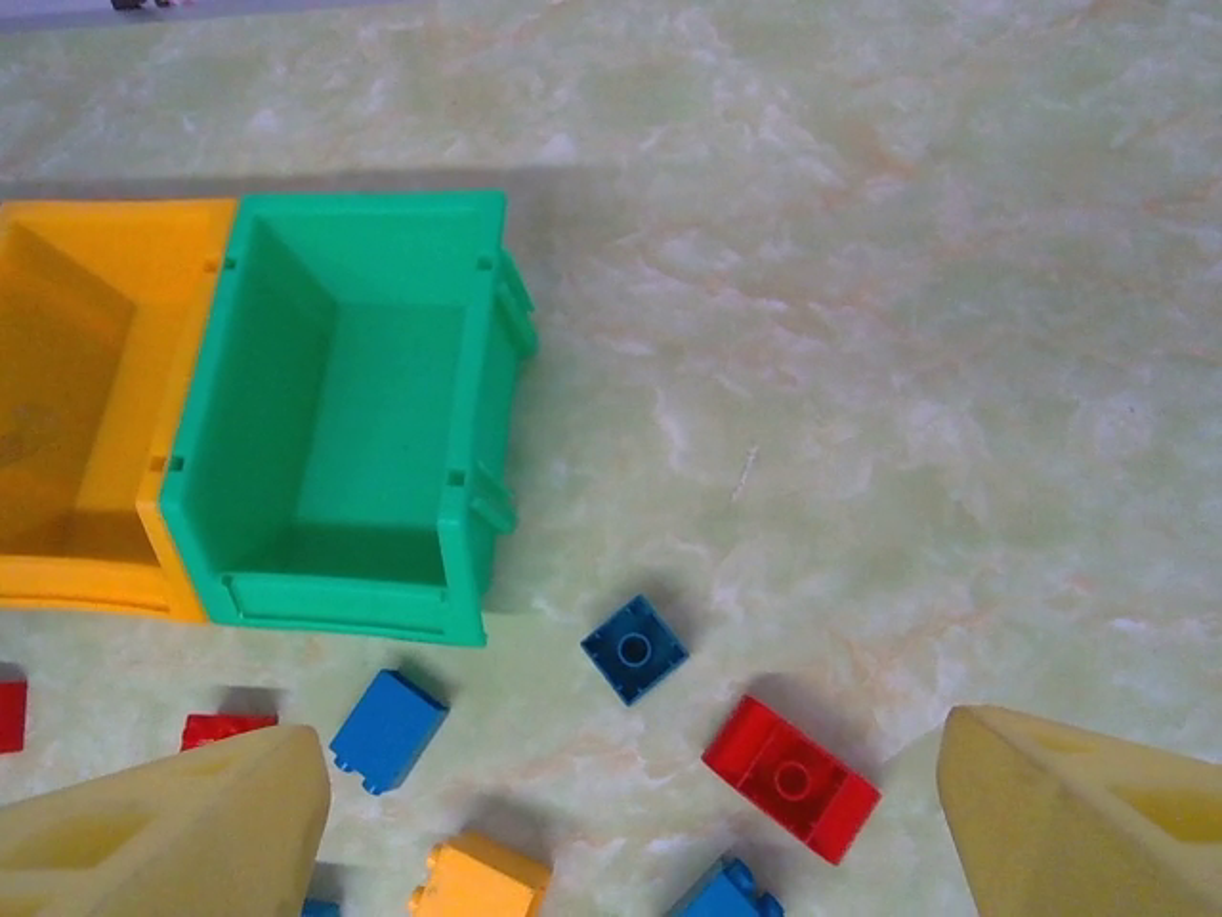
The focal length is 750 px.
Direction in the image for moving the blue brick @ column 396, row 717 to the orange bin @ column 107, row 285? Answer up or down.

Up.

Is the blue brick @ column 396, row 717 too wide for fingers limited to a 5.1 centimetres opening?

No.

Moving the orange bin @ column 107, row 285 horizontally to reach the blue brick @ column 396, row 717: right or left?

Right.

Does the orange bin @ column 107, row 285 appear to the left or to the right of the green bin @ column 337, row 497 in the frame?

Left.

Relative to the photo, should the orange bin @ column 107, row 285 be pushed down or up so it arrives at the green bin @ column 337, row 497?

Down.

